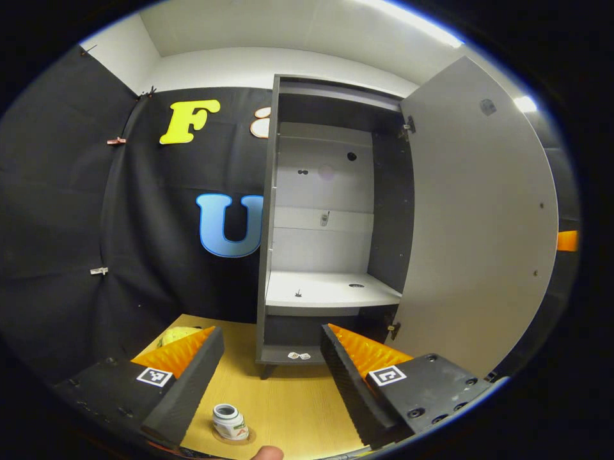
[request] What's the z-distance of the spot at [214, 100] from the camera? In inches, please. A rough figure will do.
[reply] 31in
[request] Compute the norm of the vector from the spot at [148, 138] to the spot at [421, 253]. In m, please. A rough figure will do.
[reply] 1.21m
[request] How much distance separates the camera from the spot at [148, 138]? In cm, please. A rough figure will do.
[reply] 69cm
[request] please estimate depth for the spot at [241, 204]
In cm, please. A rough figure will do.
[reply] 81cm
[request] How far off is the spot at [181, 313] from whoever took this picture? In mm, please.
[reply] 765mm
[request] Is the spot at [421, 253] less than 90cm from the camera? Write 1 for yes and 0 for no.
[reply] 1
